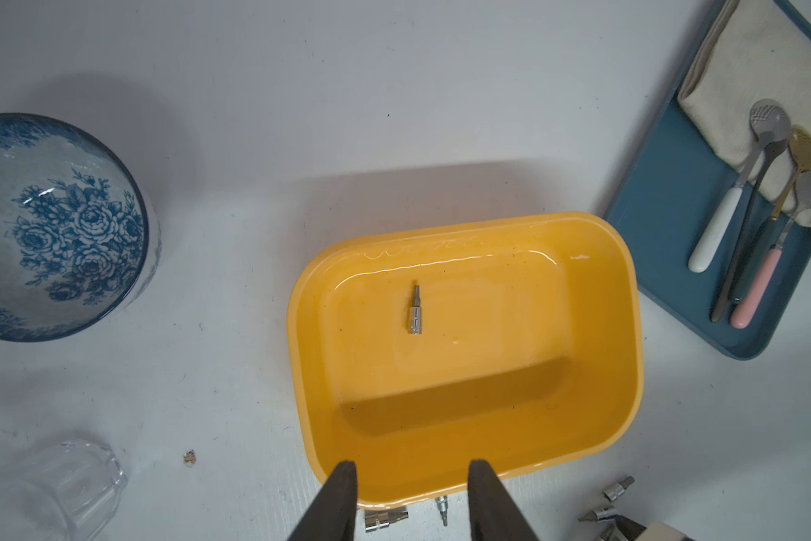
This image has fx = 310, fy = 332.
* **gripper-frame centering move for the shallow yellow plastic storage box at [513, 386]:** 11.7 cm right and 11.4 cm down
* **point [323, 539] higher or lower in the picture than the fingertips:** lower
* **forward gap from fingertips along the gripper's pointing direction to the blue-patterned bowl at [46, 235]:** 13.6 cm
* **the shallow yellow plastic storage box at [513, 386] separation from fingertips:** 22.0 cm
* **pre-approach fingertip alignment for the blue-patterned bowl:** 22.7 cm left and 2.2 cm up
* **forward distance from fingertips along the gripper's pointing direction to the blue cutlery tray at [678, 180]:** 25.7 cm
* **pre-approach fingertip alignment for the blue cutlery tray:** 29.6 cm right and 3.6 cm up
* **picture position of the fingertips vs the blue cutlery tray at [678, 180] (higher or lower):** lower
